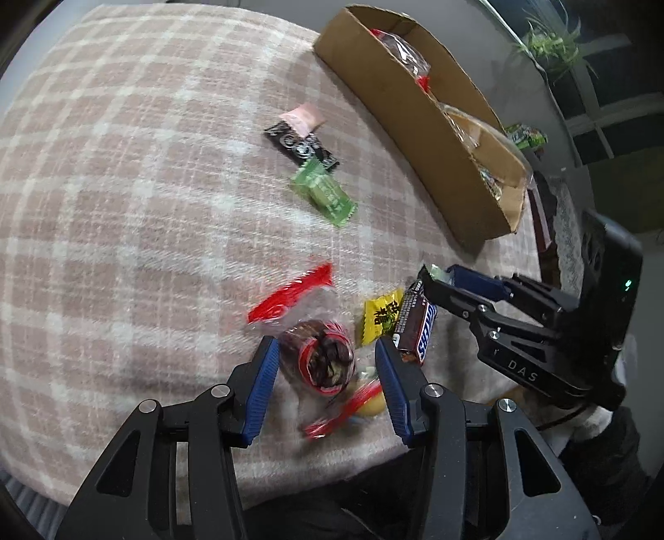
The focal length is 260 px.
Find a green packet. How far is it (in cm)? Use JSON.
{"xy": [312, 180], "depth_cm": 15.4}
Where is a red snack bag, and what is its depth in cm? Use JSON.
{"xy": [301, 314], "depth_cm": 12.2}
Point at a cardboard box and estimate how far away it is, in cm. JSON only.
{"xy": [409, 113], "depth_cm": 16.8}
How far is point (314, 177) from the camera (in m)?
0.15
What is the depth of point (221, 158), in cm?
13.2
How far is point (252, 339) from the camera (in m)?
0.13
